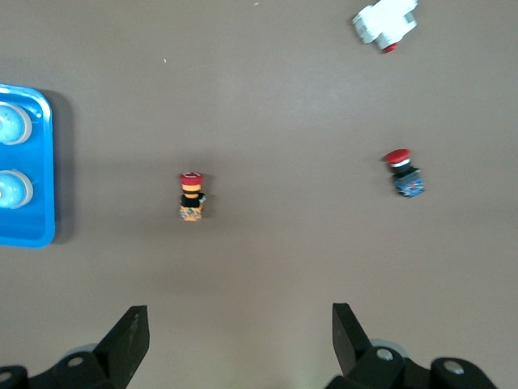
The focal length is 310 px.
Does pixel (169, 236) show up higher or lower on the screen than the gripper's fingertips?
Higher.
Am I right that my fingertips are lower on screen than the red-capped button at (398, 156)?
Yes.
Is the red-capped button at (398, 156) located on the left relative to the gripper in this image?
No.
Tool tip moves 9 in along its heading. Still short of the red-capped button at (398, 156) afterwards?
Yes.
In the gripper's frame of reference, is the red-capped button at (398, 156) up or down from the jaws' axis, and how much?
Up by 3.3 in.
